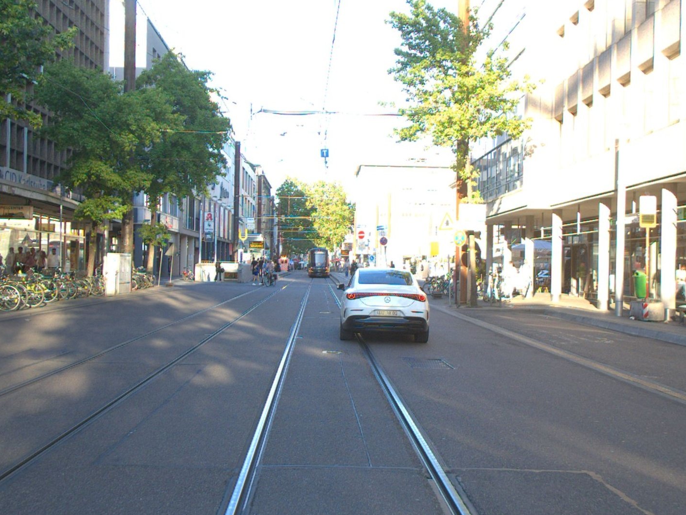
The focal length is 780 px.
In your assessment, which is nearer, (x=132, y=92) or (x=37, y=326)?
(x=37, y=326)

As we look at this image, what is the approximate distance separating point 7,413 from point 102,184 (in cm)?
2368

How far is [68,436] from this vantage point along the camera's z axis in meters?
6.96

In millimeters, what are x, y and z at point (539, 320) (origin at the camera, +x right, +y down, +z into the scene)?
(5878, 1785, 23381)

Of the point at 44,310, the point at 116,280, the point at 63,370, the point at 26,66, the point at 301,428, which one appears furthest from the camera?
the point at 116,280

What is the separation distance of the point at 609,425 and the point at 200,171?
113ft

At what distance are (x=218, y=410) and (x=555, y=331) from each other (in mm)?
13278

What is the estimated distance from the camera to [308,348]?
14373 mm

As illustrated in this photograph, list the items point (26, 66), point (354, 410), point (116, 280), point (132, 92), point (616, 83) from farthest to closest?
point (132, 92)
point (116, 280)
point (616, 83)
point (26, 66)
point (354, 410)

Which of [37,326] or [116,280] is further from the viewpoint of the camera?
[116,280]

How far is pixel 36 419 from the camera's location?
7.71 metres

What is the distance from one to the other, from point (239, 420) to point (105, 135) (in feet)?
78.4

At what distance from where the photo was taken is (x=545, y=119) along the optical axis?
109 ft

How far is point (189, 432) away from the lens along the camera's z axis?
23.1ft

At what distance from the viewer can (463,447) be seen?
6.68 metres

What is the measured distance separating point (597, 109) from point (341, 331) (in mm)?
14994

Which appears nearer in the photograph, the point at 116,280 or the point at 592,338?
the point at 592,338

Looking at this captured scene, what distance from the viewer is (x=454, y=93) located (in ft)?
100.0

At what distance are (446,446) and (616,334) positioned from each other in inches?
525

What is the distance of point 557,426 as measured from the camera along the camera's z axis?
25.4 ft

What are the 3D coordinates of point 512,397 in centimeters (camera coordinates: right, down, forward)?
(205, 161, 937)

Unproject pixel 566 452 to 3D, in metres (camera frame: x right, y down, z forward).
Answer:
(1.92, 1.60, 6.70)

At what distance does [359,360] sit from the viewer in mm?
12588
